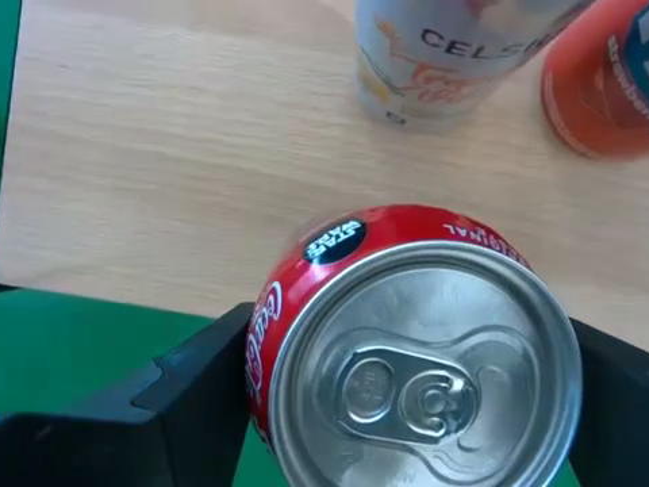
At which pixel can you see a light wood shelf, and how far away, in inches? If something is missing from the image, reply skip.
(164, 163), 8 in
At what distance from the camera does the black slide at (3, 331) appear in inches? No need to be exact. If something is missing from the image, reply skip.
skip
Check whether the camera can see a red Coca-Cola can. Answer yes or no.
Yes.
